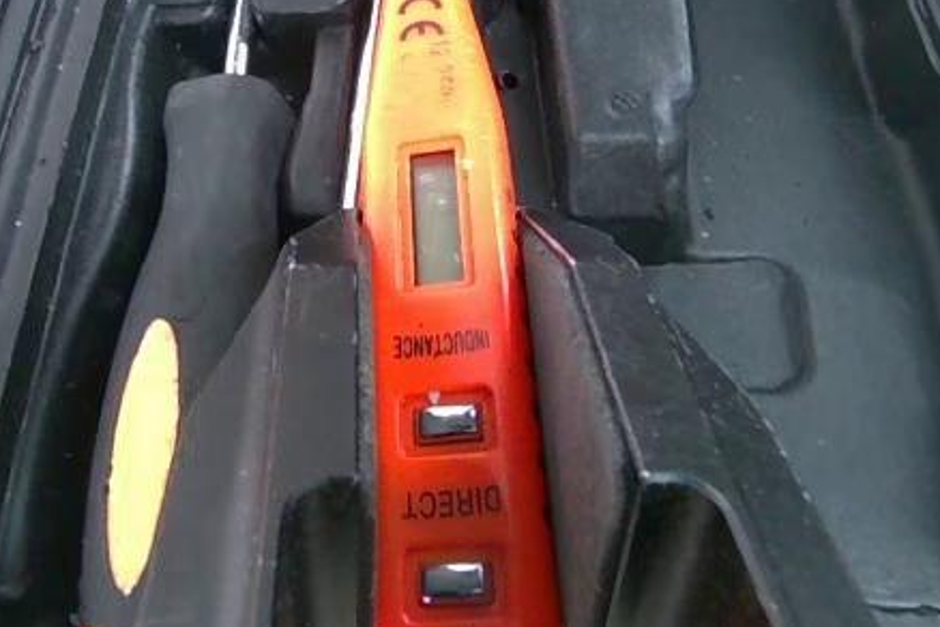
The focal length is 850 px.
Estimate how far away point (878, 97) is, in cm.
12.4
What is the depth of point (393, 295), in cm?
8.8
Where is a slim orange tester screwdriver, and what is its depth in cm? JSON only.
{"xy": [436, 303], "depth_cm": 8.7}
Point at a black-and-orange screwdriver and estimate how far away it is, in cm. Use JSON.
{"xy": [168, 409], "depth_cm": 10.1}
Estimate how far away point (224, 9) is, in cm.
13.3
